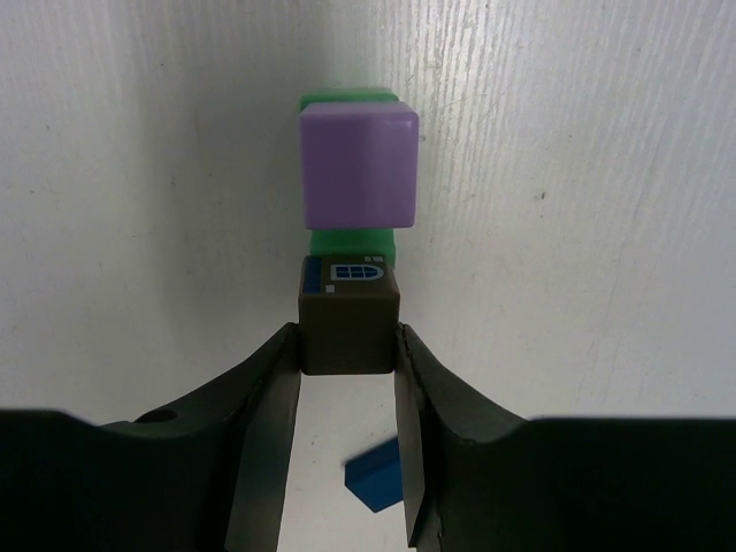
The spot at (x=383, y=413) lies at roughly 22.8 cm from the camera.
Measured from the camera, the spot at (x=9, y=427) is 3.3 cm away.
From the lens, the spot at (x=372, y=163) is about 11.1 cm away.
The distance from the spot at (x=628, y=367) to the spot at (x=277, y=266) is 17.4 cm.
Looking at the spot at (x=277, y=266) and the spot at (x=628, y=367), what sits nearer the lens is the spot at (x=277, y=266).
As the crow flies, the spot at (x=372, y=163) to the spot at (x=383, y=413) is 15.1 cm.
